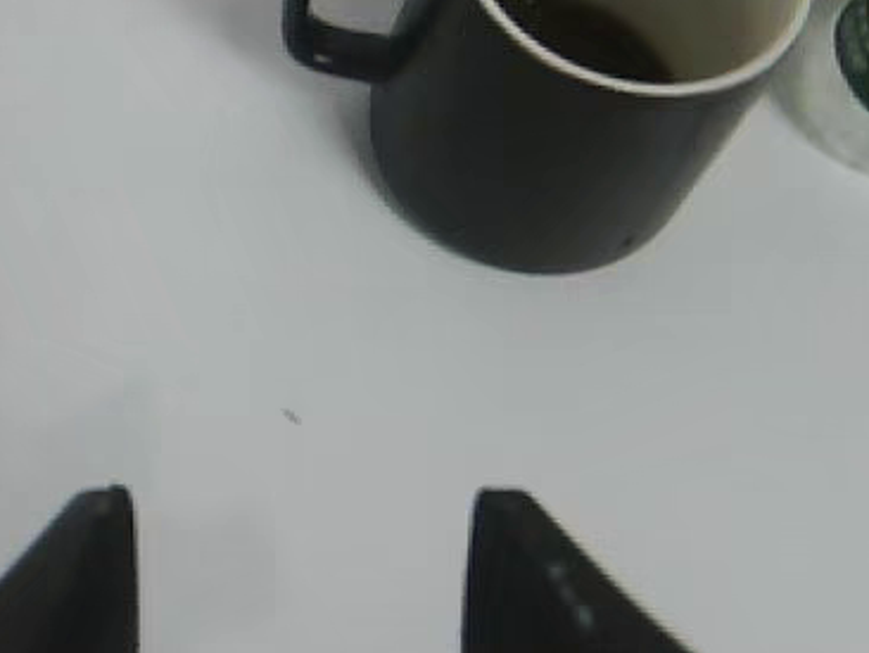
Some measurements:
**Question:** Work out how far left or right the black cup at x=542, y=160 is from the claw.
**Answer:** Right 5.8 cm.

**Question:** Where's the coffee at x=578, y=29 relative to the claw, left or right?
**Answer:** Right.

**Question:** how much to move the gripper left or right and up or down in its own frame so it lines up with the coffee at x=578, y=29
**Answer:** Right 7.9 cm / up 2.0 cm.

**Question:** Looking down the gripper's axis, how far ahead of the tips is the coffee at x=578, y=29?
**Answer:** ~22.3 cm.

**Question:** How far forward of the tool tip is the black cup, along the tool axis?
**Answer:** ~16.2 cm.

